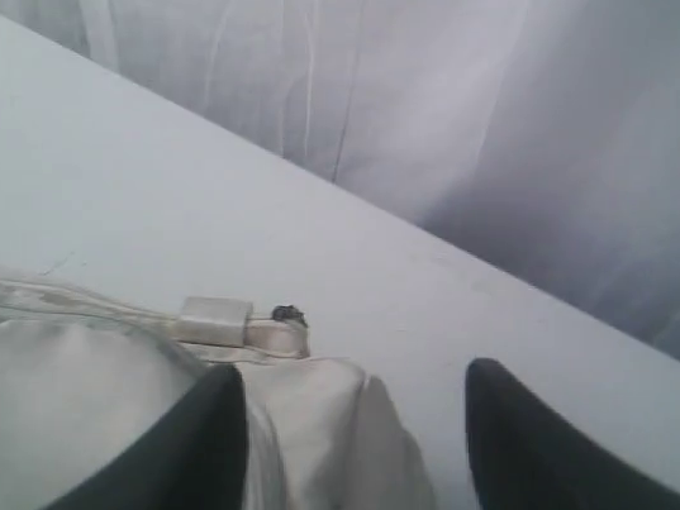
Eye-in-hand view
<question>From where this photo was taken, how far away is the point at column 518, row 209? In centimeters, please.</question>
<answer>65.1 cm</answer>
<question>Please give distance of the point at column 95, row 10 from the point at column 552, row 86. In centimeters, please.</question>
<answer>63.0 cm</answer>
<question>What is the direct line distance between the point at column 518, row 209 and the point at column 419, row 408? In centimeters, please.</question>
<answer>24.9 cm</answer>
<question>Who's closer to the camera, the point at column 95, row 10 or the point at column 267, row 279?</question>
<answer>The point at column 267, row 279</answer>
